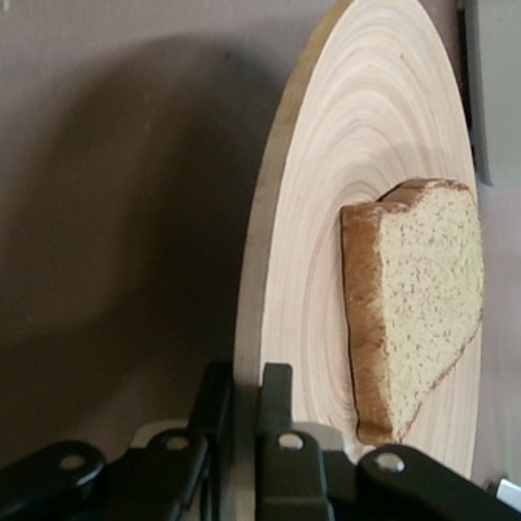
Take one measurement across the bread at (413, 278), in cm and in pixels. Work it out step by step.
Physical span ≈ 11.0 cm
Edge pixels: (407, 182), (421, 404)
Span in pixels = √((421 - 407)² + (404 - 182)²) = 222 px
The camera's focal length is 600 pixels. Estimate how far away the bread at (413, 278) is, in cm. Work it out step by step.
Distance from the camera = focal length × physical span / span in pixels = 600 × 11.0 / 222 = 29.7 cm
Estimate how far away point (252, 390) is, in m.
0.147
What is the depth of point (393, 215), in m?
0.267
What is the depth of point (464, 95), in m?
0.694
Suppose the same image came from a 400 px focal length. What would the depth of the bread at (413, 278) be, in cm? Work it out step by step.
Distance from the camera = focal length × physical span / span in pixels = 400 × 11.0 / 222 = 19.8 cm
